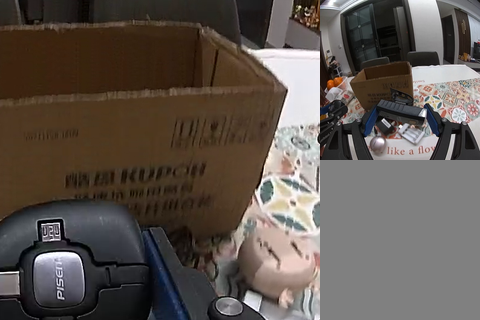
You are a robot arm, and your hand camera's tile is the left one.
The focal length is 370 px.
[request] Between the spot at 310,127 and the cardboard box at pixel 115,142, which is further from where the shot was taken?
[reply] The spot at 310,127
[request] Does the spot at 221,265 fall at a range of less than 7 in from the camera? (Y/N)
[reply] N
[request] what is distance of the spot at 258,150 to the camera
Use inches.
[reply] 11 in
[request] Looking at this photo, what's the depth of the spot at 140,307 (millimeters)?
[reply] 94 mm
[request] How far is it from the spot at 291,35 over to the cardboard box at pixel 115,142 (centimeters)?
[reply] 286 cm
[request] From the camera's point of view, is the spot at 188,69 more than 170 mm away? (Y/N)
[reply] Y
